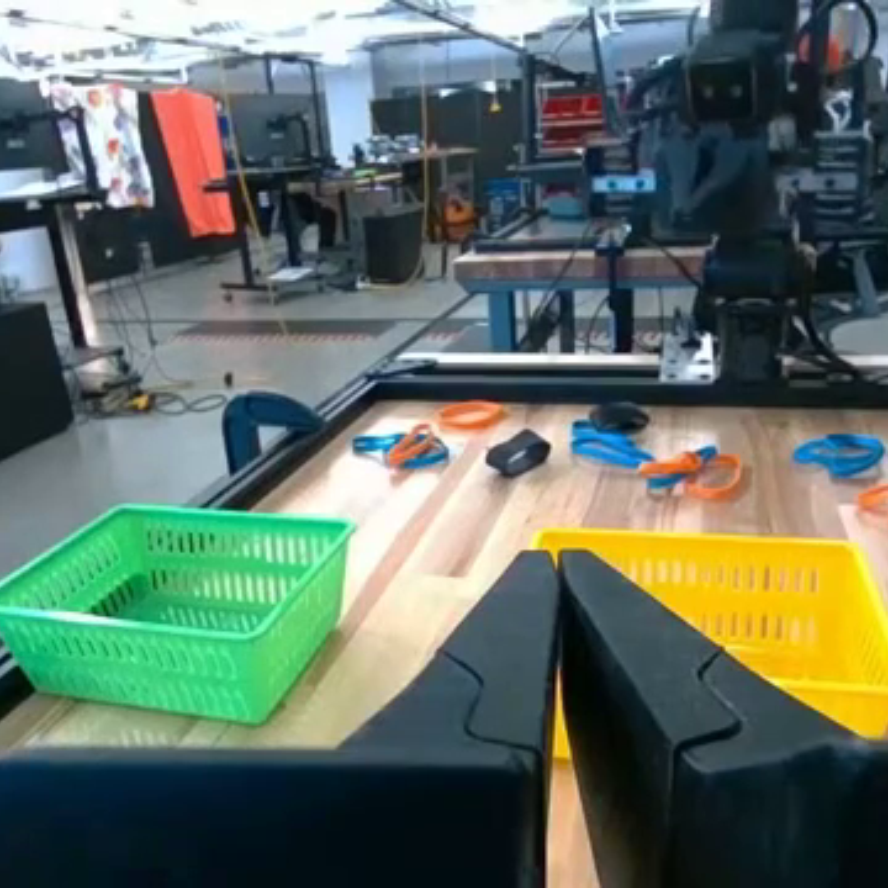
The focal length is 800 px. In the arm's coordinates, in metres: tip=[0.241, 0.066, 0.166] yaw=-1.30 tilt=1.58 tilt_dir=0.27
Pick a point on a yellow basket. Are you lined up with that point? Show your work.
Yellow basket: at (775, 593)
Spot straight below the gripper: below the picture
Gap right in the picture ≈ 0.113 m
Gap up in the picture ≈ 0.236 m
Picture right, in the arm's axes = (cos(yaw), sin(yaw)) = (cos(-1.30), sin(-1.30)) = (0.267, -0.964)
Picture up, in the arm's axes = (-sin(yaw), cos(yaw)) = (0.964, 0.267)
Move = gap right × picture right + gap up × picture up = 0.113 × (0.267, -0.964) + 0.236 × (0.964, 0.267) = (0.258, -0.046) m
New position = tip + move = (0.241, 0.066) + (0.258, -0.046) = (0.499, 0.020) m
Length of the move = √(0.258² + (-0.046)²) = 0.262 m
Lined up (within 0.02 m)? 0.262 ≥ 0.02, so no
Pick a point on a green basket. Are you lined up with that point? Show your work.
Green basket: at (205, 637)
Spot straight below the gripper: below the picture
Gap right in the picture ≈ -0.143 m
Gap up in the picture ≈ 0.199 m
Picture right, in the arm's axes = (cos(yaw), sin(yaw)) = (cos(-1.30), sin(-1.30)) = (0.267, -0.964)
Picture up, in the arm's axes = (-sin(yaw), cos(yaw)) = (0.964, 0.267)
Move = gap right × picture right + gap up × picture up = -0.143 × (0.267, -0.964) + 0.199 × (0.964, 0.267) = (0.154, 0.191) m
New position = tip + move = (0.241, 0.066) + (0.154, 0.191) = (0.395, 0.257) m
Length of the move = √(0.154² + 0.191²) = 0.245 m
Lined up (within 0.02 m)? 0.245 ≥ 0.02, so no
